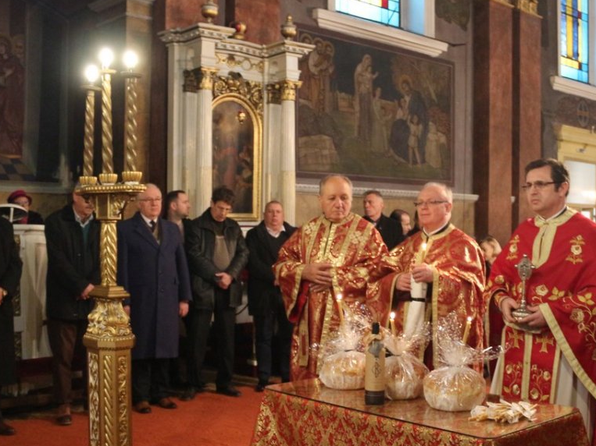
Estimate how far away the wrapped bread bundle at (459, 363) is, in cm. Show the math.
Opposite edges: (455, 314), (433, 408)
True span ≈ 37.0 cm
Span in pixels = √((455 − 433)² + (408 − 314)²) = 97 px
Focal length ≈ 830 px
Distance = focal length × true span ÷ span in pixels = 830 × 37.0 ÷ 97 = 316.6 cm
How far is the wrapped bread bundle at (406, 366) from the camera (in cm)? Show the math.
Opposite edges: (402, 332), (405, 400)
True span ≈ 27.4 cm
Span in pixels = √((405 − 402)² + (400 − 332)²) = 68 px
Distance = focal length × true span ÷ span in pixels = 830 × 27.4 ÷ 68 = 334.4 cm
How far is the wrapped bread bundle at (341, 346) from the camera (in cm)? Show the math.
Opposite edges: (351, 305), (341, 390)
True span ≈ 36.7 cm
Span in pixels = √((351 − 341)² + (390 − 305)²) = 86 px
Distance = focal length × true span ÷ span in pixels = 830 × 36.7 ÷ 86 = 354.2 cm
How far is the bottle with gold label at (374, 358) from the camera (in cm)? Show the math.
Opposite edges: (375, 322), (374, 405)
True span ≈ 32.3 cm
Span in pixels = √((375 − 374)² + (405 − 322)²) = 83 px
Distance = focal length × true span ÷ span in pixels = 830 × 32.3 ÷ 83 = 323.0 cm
